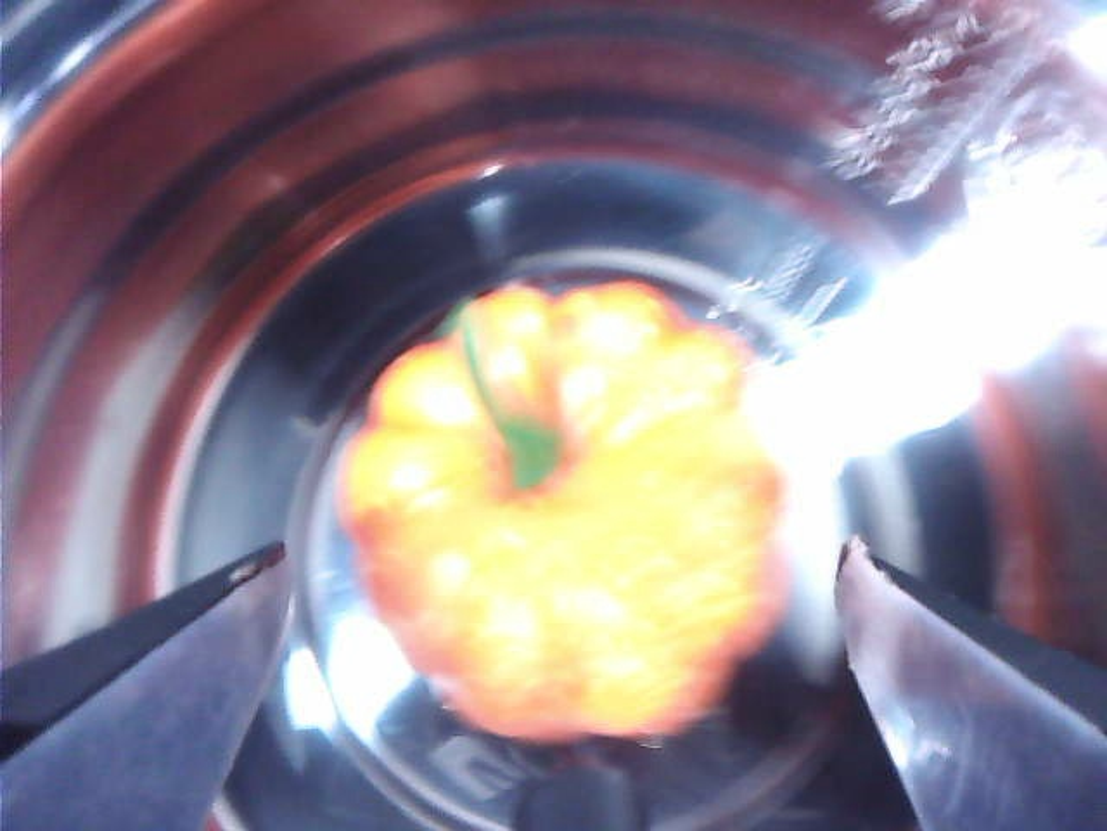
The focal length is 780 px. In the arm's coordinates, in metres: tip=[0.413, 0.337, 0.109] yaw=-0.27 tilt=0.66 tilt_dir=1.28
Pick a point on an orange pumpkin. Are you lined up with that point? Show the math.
Orange pumpkin: at (563, 509)
Where the gripper would land if lowered vertically: (566, 563)
Offset right in the image: about -0.001 m
Offset up in the image: about 0.007 m
Image right, in the arm's axes = (cos(yaw), sin(yaw)) = (cos(-0.27), sin(-0.27)) = (0.964, -0.267)
Image up, in the arm's axes = (-sin(yaw), cos(yaw)) = (0.267, 0.964)
Move = offset right * image right + offset up * image up = -0.001 * (0.964, -0.267) + 0.007 * (0.267, 0.964) = (0.001, 0.007) m
Goal = tip + move = (0.413, 0.337) + (0.001, 0.007) = (0.414, 0.344) m
Distance to move = sqrt(0.001^2 + 0.007^2) = 0.007 m
Lined up (within 0.02 m)? 0.007 < 0.02, so yes
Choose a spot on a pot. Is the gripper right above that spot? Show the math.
Pot: at (156, 345)
Where the gripper would land if lowered vertically: (566, 563)
Offset right in the image: about -0.087 m
Offset up in the image: about 0.047 m
Image right, in the arm's axes = (cos(yaw), sin(yaw)) = (cos(-0.27), sin(-0.27)) = (0.964, -0.267)
Image up, in the arm's axes = (-sin(yaw), cos(yaw)) = (0.267, 0.964)
Move = offset right * image right + offset up * image up = -0.087 * (0.964, -0.267) + 0.047 * (0.267, 0.964) = (-0.071, 0.069) m
Goal = tip + move = (0.413, 0.337) + (-0.071, 0.069) = (0.342, 0.406) m
Distance to move = sqrt((-0.071)^2 + 0.069^2) = 0.099 m
Lined up (within 0.02 m)? 0.099 >= 0.02, so no
